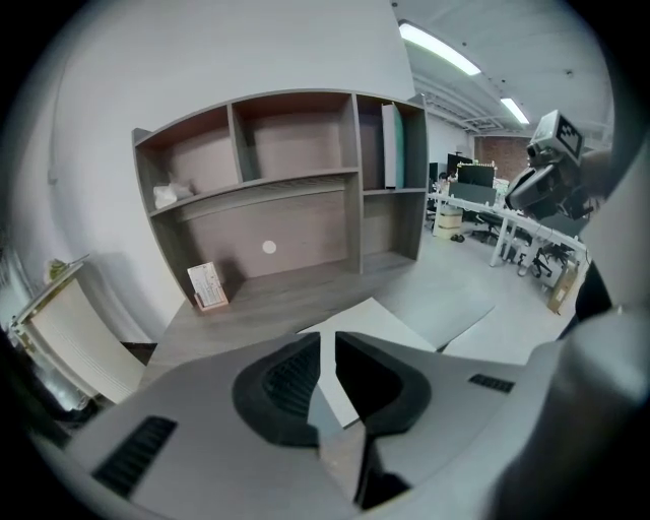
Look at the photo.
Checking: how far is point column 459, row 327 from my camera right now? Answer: Approx. 284 mm
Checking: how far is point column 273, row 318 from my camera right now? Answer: Approx. 389 mm
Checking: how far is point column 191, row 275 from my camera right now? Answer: Approx. 393 mm
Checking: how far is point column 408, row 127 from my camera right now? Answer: Approx. 404 mm
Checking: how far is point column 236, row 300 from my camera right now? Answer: Approx. 465 mm
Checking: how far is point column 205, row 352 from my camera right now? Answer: Approx. 287 mm
